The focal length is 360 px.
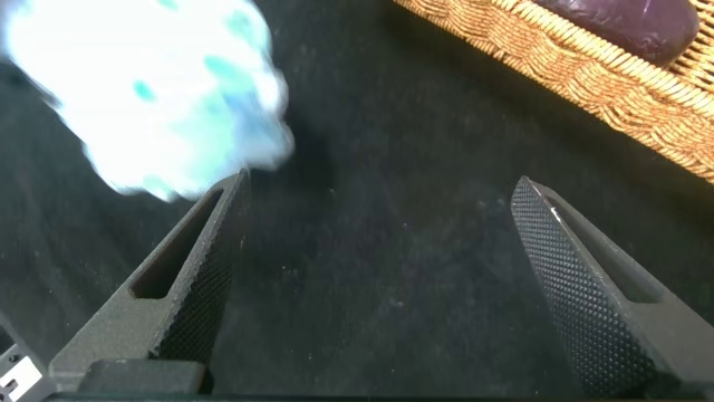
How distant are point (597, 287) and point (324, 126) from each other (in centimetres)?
23.2

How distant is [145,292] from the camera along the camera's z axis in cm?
8.1

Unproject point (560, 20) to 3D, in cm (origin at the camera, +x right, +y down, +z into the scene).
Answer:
(10.2, -9.1, 17.7)

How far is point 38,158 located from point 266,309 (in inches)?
11.41

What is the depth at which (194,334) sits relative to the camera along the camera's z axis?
0.08 metres

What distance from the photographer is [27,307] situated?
0.36m

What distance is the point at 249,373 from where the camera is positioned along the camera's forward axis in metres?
0.29

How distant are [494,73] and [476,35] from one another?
2.8 centimetres

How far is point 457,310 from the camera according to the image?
0.25m

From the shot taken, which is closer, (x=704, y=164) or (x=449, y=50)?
(x=704, y=164)

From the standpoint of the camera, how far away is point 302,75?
11.41 inches

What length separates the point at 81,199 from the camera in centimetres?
34.4

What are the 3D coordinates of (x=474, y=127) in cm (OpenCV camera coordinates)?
(8.3, -5.3, 25.0)

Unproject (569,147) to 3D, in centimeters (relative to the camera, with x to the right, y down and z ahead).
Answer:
(13.9, -3.7, 23.2)

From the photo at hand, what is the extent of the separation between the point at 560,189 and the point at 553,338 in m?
0.10

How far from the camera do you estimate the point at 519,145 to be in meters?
0.24

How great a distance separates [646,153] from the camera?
0.722ft

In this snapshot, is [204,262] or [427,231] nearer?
[204,262]

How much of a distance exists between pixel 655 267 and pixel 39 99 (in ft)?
1.78

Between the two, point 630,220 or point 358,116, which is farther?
point 358,116

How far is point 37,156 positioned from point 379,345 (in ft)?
1.26

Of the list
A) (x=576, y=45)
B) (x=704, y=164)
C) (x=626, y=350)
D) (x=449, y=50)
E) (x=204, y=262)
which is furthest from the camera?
(x=449, y=50)

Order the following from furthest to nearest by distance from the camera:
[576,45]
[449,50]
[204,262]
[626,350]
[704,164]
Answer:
1. [449,50]
2. [704,164]
3. [576,45]
4. [204,262]
5. [626,350]
